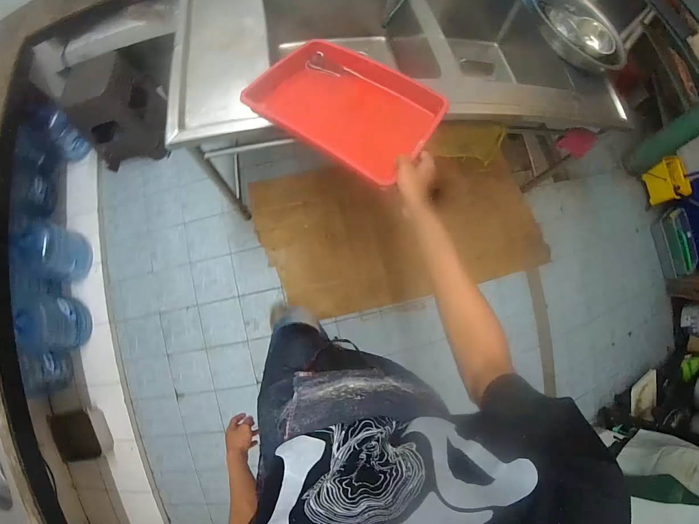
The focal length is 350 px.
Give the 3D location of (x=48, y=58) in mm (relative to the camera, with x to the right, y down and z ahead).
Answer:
(-1404, -1027, 1008)

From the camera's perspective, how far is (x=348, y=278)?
5.467ft

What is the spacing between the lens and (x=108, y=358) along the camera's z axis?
1.342 meters

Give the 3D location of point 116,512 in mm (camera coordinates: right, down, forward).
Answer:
(-1151, 1378, 1196)

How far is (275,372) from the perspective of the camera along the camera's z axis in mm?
673

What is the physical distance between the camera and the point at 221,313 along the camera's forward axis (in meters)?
1.518

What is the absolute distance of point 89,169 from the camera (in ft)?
4.897

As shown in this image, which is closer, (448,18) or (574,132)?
(574,132)

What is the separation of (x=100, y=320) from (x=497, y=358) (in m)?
1.654

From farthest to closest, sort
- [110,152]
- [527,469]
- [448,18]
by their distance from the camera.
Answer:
[110,152] → [448,18] → [527,469]

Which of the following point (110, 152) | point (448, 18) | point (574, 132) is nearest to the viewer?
point (574, 132)

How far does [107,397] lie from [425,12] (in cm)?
206.5

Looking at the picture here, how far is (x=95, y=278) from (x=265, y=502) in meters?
1.627

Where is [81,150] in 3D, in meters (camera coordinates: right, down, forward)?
(-1.461, -0.638, 1.458)

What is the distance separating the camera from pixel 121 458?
1277 mm

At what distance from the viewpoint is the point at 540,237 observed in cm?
176.7

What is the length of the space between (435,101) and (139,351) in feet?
5.295

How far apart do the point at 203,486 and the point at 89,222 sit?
1500 millimetres

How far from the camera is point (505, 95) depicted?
85.8 cm

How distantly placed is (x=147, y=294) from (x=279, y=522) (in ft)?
5.038

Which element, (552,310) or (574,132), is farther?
(552,310)

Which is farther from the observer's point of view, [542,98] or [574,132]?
[574,132]

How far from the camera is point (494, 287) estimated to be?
5.779 feet
